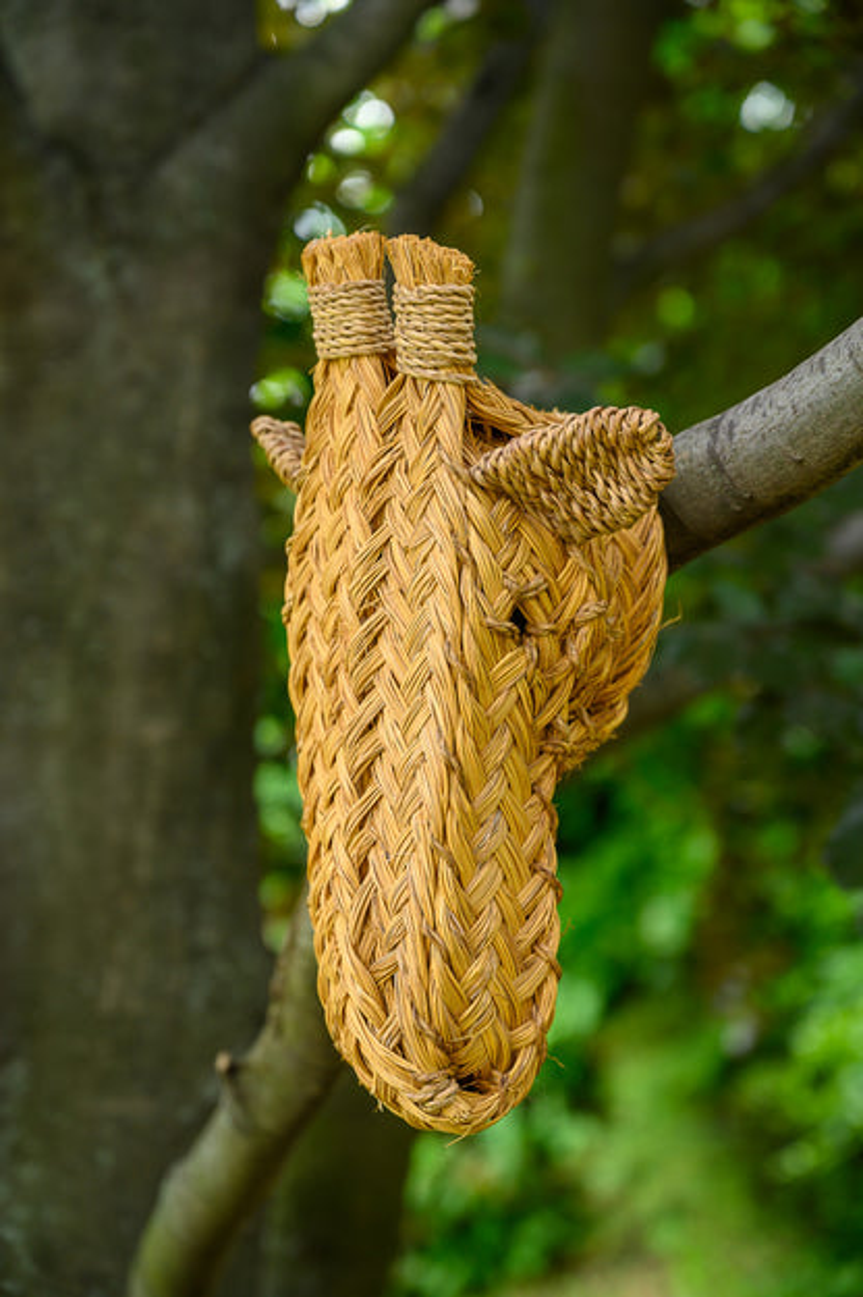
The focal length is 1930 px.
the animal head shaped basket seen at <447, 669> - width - 16.8 cm
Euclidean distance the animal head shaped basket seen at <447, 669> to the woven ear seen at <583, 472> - 11.1 cm
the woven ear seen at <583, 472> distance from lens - 89.2 cm
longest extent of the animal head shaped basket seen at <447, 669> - 41.6 cm
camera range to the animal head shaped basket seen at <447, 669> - 89.5 cm
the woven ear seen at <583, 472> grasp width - 5.7 cm
